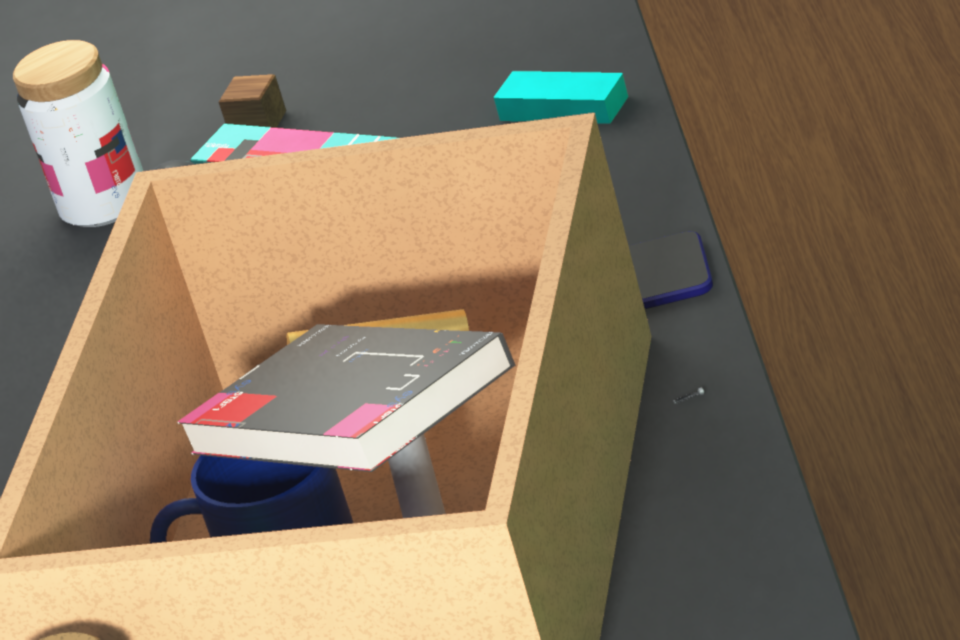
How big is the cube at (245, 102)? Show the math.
Real size ~ 4.8 cm
Edge pixels: (219, 104), (282, 100)
Apparent size = sqrt((282 - 219)**2 + (104 - 100)**2) = 63 px
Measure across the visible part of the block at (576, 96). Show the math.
Real size ~ 9.5 cm
Edge pixels: (495, 95), (626, 98)
Apparent size = sqrt((626 - 495)**2 + (98 - 95)**2) = 131 px
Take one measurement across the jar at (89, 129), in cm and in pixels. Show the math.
Real size ~ 6.8 cm
Edge pixels: (35, 150), (124, 117)
Apparent size = sqrt((124 - 35)**2 + (150 - 117)**2) = 95 px
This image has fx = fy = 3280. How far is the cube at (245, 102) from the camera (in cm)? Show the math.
Distance from the camera = focal length * real size / apparent size = 3280 * 4.8 / 63 = 249.9 cm
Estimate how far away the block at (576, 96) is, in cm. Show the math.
Distance from the camera = focal length * real size / apparent size = 3280 * 9.5 / 131 = 237.9 cm
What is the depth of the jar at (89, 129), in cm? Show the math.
Distance from the camera = focal length * real size / apparent size = 3280 * 6.8 / 95 = 234.8 cm
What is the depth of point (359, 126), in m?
2.416
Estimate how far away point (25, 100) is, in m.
2.340
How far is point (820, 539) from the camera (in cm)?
189.3
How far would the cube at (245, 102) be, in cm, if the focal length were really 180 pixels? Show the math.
Distance from the camera = focal length * real size / apparent size = 180 * 4.8 / 63 = 13.7 cm
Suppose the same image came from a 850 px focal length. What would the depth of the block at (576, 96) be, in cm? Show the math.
Distance from the camera = focal length * real size / apparent size = 850 * 9.5 / 131 = 61.6 cm
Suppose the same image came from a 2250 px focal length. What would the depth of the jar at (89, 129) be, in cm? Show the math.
Distance from the camera = focal length * real size / apparent size = 2250 * 6.8 / 95 = 161.1 cm
